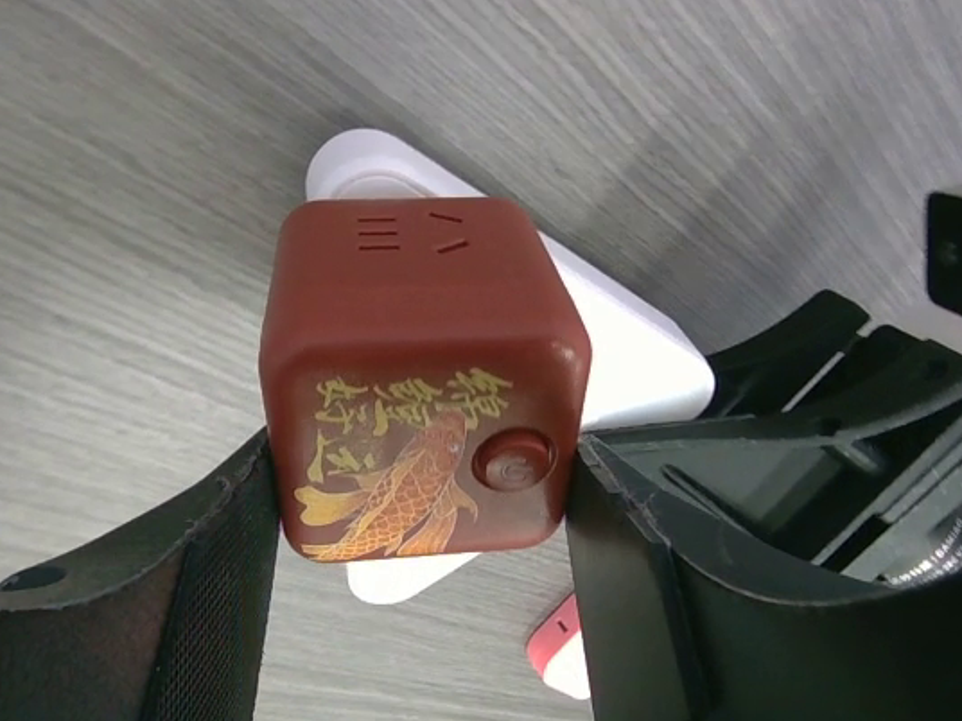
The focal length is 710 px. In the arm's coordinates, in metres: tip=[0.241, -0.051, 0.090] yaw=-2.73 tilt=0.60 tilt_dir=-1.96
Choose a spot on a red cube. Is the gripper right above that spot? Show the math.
Red cube: pixel (420, 379)
Going straight down, the gripper lands at: (432, 441)
Offset right in the picture ≈ -0.013 m
Offset up in the picture ≈ 0.030 m
Picture right, in the arm's axes = (cos(yaw), sin(yaw)) = (cos(-2.73), sin(-2.73)) = (-0.916, -0.400)
Picture up, in the arm's axes = (-sin(yaw), cos(yaw)) = (0.400, -0.916)
Move = offset right × picture right + offset up × picture up = -0.013 × (-0.916, -0.400) + 0.030 × (0.400, -0.916) = (0.024, -0.022) m
Target = tip + move = (0.241, -0.051) + (0.024, -0.022) = (0.265, -0.073) m
Distance to move = √(0.024² + (-0.022)²) = 0.033 m
Lined up (within 0.02 m)? 0.033 ≥ 0.02, so no
